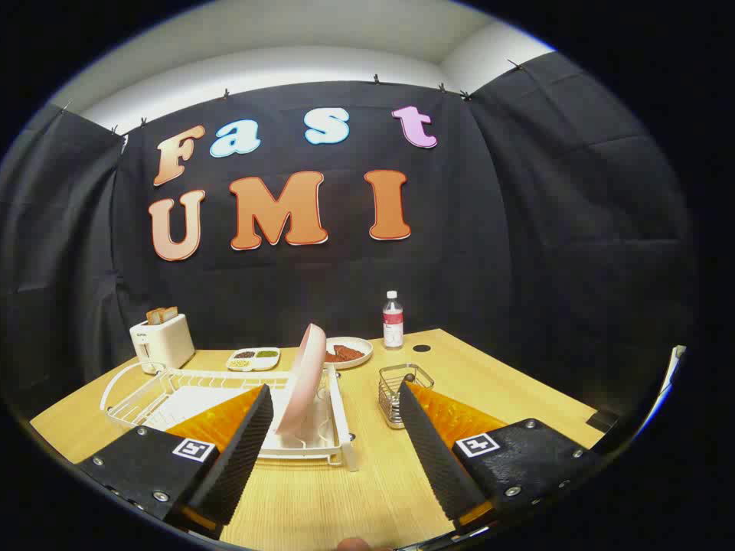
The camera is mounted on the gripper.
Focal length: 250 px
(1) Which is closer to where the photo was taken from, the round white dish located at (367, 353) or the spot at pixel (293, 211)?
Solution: the round white dish located at (367, 353)
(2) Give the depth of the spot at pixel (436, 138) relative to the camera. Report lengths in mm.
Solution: ~869 mm
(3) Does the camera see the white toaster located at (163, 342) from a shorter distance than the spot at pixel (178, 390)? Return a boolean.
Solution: false
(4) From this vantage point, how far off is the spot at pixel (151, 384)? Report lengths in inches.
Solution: ~11.9 in
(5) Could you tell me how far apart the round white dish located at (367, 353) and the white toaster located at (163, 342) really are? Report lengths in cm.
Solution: ~55.0 cm
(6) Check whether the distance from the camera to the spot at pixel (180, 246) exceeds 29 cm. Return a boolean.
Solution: true
